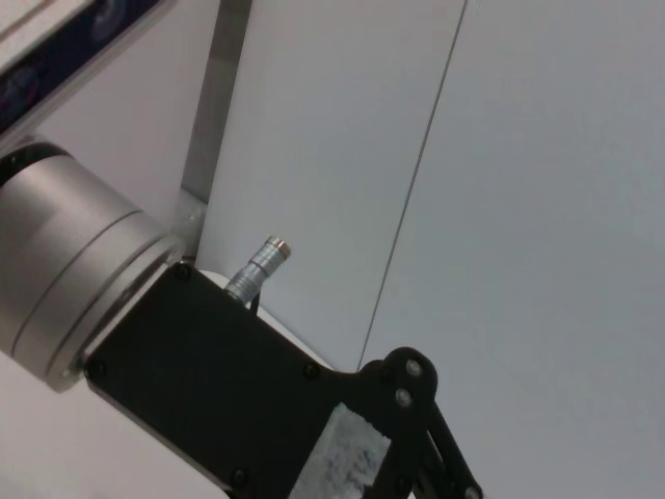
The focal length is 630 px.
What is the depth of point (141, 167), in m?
0.847
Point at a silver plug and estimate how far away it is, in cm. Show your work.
Location: (261, 265)
Opposite edges: (234, 297), (284, 242)
Size in pixels = sqrt((284 - 234)**2 + (297 - 242)**2) = 74 px
True size ~ 2.2 cm
Depth = focal length * true size / size in pixels = 630 * 2.2 / 74 = 18.7 cm
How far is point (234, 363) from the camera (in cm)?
16.3
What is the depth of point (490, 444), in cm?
49.3
